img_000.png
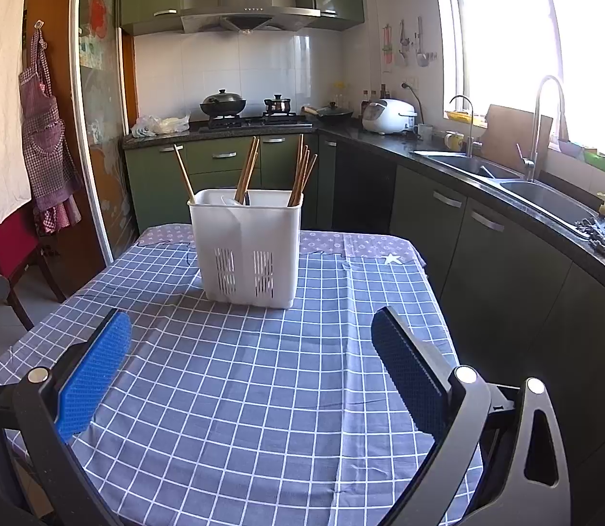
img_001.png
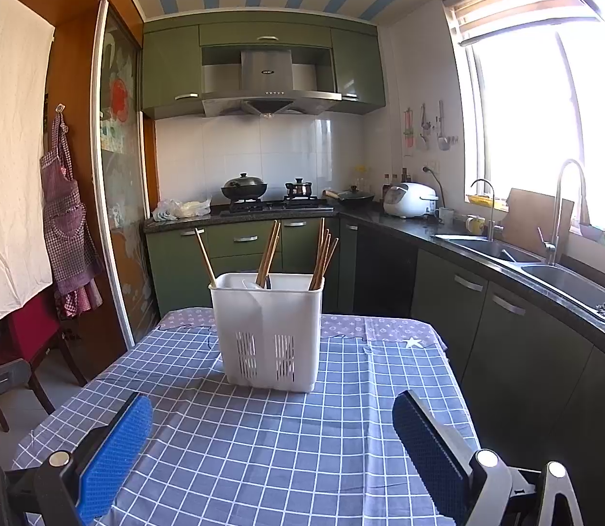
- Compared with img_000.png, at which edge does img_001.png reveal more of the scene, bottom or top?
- Top.
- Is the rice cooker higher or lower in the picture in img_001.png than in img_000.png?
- Lower.
